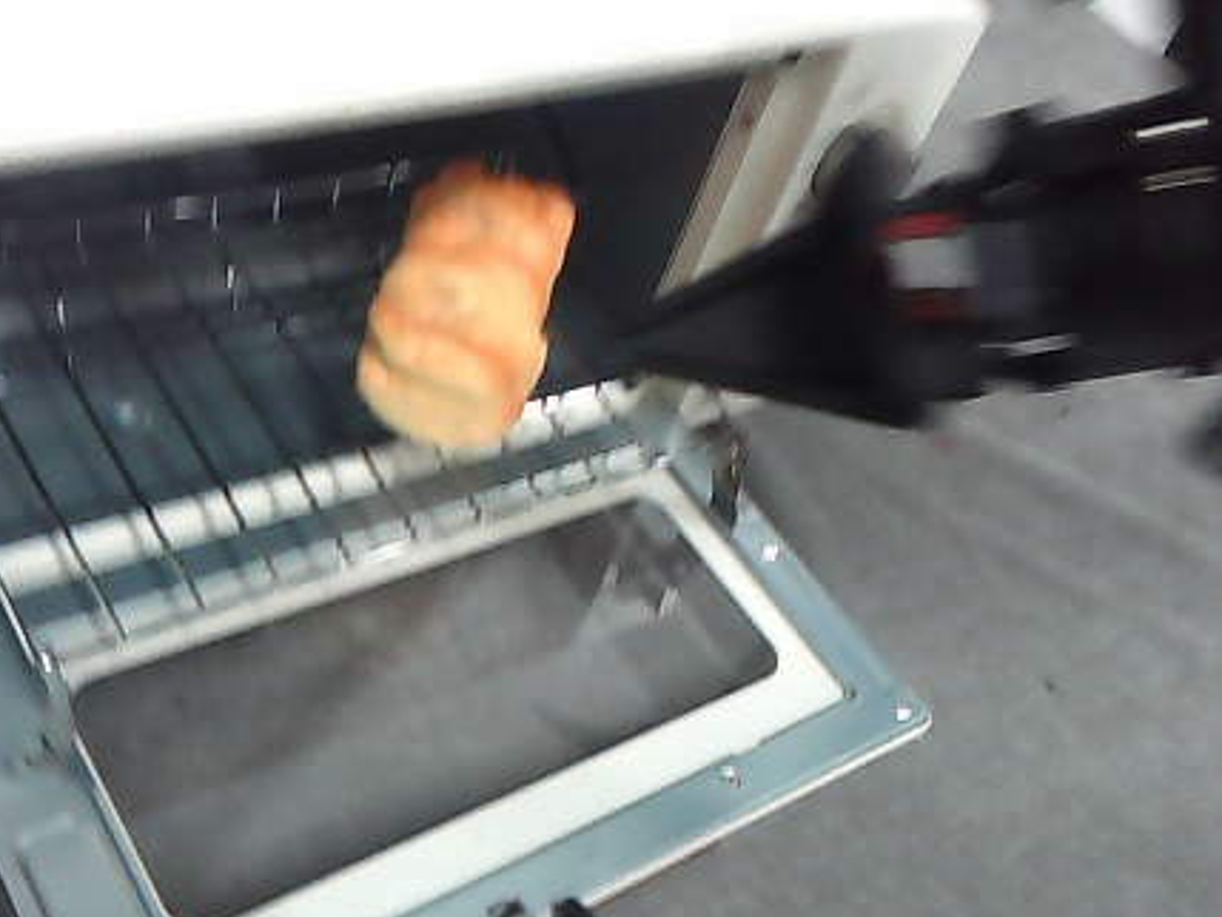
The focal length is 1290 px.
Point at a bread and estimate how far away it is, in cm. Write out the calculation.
Position in the image: (462, 306)
Edges: (426, 442), (505, 174)
Size in the image = √((505 − 426)² + (442 − 174)²) = 279 px
Physical size ≈ 8.6 cm
Distance from the camera = focal length × physical size / size in the image = 1290 × 8.6 / 279 = 39.8 cm
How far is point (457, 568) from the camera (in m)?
0.485
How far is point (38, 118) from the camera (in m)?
0.259
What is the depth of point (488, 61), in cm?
31.0
